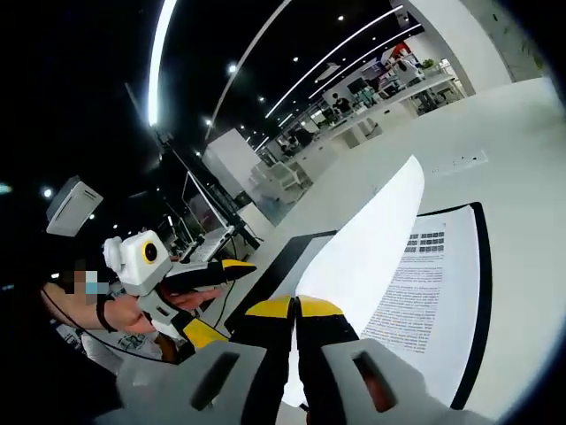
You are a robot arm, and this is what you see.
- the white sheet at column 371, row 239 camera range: 14.7 cm
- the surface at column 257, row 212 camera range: 213.4 cm
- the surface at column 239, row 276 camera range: 24.3 cm
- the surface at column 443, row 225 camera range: 19.6 cm
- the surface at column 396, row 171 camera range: 42.8 cm
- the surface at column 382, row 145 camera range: 68.0 cm
